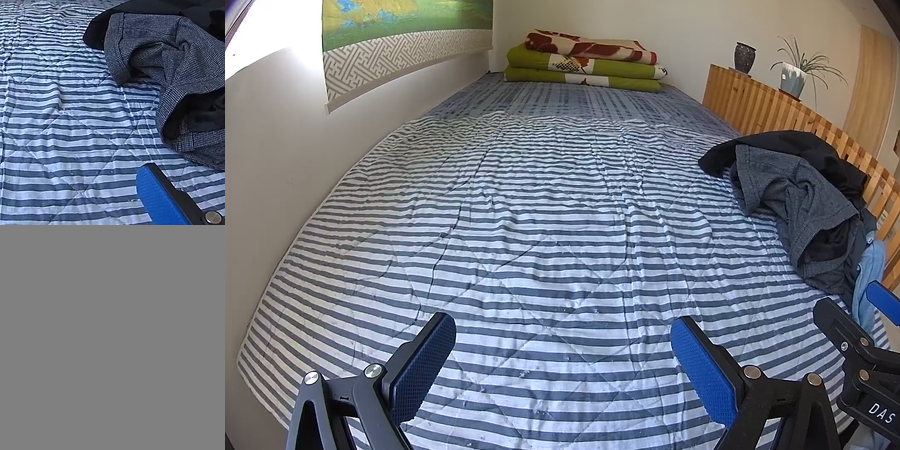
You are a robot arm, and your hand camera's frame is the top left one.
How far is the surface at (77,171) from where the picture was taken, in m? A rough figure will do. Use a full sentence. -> The surface at (77,171) has a depth from the camera of 0.31 meters.
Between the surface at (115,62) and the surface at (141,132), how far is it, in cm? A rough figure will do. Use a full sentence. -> The distance separating the surface at (141,132) and the surface at (115,62) is roughly 12 centimeters.
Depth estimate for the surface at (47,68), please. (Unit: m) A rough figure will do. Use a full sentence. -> The camera sees the surface at (47,68) at a depth of 0.46 meters.
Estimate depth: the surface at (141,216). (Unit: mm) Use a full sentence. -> Seen from the camera, the surface at (141,216) lies at a depth of 283 millimeters.
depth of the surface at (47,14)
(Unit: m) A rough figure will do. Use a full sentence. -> The surface at (47,14) sits 0.65 meters from the camera.
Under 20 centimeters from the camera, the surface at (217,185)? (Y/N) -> N
